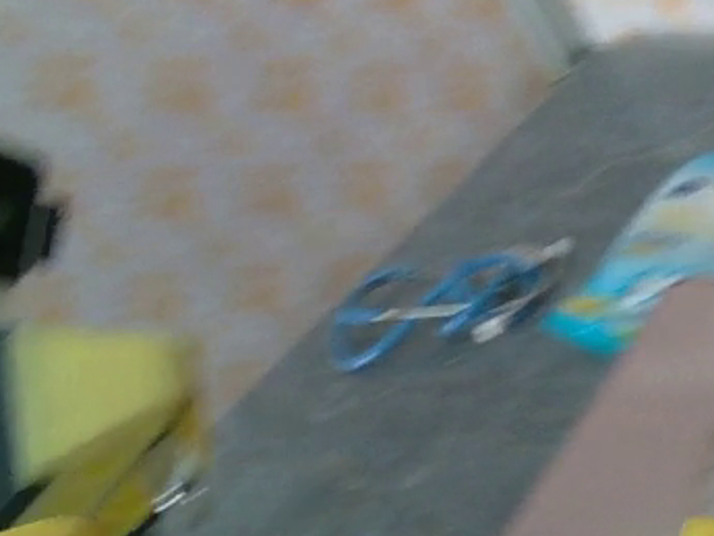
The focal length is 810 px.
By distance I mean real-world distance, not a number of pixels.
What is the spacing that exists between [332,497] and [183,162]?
0.333 meters

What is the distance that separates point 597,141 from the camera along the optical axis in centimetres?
63.8

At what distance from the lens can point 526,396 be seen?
48.6 centimetres

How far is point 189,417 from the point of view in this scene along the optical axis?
0.184 metres

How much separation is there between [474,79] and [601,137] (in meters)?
0.200

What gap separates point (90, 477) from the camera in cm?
17.8

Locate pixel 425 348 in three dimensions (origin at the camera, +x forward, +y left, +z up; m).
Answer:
(0.587, -0.050, -0.058)

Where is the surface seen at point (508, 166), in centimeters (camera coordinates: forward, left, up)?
(70.0, -13.2, 8.9)

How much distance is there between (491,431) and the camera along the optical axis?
48.3cm

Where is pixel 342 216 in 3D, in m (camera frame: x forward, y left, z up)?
(0.787, 0.014, 0.050)

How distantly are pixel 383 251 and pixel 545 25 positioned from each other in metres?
0.278

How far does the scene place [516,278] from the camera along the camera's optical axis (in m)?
0.549

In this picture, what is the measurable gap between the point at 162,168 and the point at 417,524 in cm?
39.4

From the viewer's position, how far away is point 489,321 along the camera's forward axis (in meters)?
0.509

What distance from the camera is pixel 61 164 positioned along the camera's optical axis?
0.677 meters

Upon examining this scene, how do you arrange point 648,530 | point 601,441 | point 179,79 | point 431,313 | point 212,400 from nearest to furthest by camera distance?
1. point 648,530
2. point 601,441
3. point 431,313
4. point 179,79
5. point 212,400

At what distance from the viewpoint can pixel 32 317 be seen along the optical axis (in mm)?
701

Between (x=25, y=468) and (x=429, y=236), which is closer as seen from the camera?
(x=25, y=468)

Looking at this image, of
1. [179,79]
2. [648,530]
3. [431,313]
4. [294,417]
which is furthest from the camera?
[179,79]

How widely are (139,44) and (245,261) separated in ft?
0.700

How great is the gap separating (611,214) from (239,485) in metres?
0.337

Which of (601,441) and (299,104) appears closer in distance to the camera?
(601,441)
